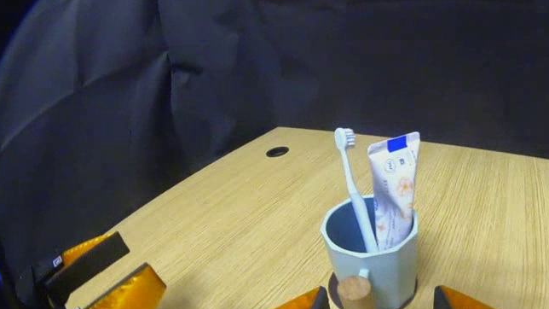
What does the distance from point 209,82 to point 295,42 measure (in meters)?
0.366

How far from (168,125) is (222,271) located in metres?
0.588

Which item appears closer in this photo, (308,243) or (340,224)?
(340,224)

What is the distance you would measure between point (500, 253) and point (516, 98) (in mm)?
286

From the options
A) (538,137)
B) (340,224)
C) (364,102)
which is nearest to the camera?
(340,224)

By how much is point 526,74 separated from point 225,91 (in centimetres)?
72.6

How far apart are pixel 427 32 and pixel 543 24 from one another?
0.188 meters

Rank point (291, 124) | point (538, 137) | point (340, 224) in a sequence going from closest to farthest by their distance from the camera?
point (340, 224)
point (538, 137)
point (291, 124)

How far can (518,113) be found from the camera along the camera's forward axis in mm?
308

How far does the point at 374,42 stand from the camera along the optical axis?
0.420 meters

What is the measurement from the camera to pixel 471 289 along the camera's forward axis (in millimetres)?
182

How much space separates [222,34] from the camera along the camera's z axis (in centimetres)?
66.1

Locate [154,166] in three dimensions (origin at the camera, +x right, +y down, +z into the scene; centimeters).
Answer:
(-36.1, 3.1, 75.5)

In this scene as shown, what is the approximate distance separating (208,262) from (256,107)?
1.594 feet

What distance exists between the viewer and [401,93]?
447 millimetres

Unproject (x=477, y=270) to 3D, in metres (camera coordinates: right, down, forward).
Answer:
(0.201, 0.139, 0.201)

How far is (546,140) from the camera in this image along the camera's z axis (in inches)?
11.35

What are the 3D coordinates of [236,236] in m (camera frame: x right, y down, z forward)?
(-0.064, 0.136, 0.399)

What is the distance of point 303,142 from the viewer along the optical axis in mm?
648

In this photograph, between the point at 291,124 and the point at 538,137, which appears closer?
the point at 538,137

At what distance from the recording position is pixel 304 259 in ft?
1.015

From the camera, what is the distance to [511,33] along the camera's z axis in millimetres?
248

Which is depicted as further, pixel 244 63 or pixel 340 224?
pixel 244 63
